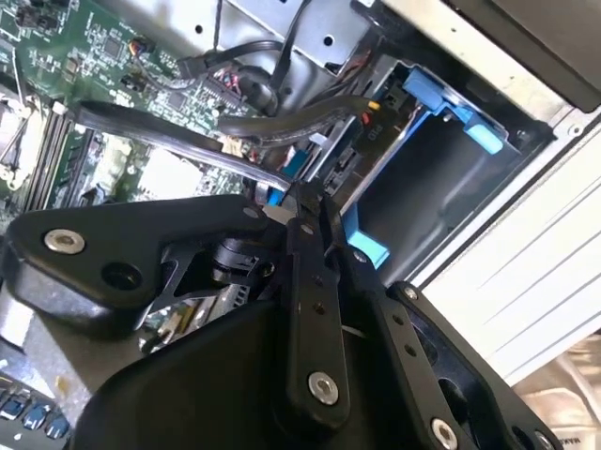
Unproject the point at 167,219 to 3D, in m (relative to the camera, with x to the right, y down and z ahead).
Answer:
(-0.031, -0.001, 0.089)

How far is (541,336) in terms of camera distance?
400 mm

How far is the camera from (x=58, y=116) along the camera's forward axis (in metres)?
0.302

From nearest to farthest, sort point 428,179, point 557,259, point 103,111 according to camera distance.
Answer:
1. point 103,111
2. point 428,179
3. point 557,259

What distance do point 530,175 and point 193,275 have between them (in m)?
0.137

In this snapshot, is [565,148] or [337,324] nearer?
[337,324]

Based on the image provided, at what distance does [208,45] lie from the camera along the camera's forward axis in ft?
0.943

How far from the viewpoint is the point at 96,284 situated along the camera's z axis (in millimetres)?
65

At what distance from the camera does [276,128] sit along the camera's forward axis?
133 millimetres

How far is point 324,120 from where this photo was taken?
14.8 cm

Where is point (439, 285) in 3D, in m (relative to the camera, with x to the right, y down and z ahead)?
(0.143, 0.063, 0.380)

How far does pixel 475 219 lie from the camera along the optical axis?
16.3cm

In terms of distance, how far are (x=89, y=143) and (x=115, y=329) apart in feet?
1.001

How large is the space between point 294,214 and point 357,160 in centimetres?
5.8

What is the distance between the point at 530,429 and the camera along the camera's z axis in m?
0.078

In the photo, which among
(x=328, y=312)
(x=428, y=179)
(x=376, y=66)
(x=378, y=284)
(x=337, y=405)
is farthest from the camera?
(x=428, y=179)

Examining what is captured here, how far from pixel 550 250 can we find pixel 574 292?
0.198 feet

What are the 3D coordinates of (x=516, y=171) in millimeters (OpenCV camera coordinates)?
(92, -23, 157)

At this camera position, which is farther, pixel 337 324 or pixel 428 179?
pixel 428 179

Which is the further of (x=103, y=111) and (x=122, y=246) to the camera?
(x=103, y=111)

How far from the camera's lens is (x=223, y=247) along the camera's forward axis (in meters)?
0.103

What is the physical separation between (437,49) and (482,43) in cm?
2.4

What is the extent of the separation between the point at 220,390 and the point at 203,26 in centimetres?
28.9
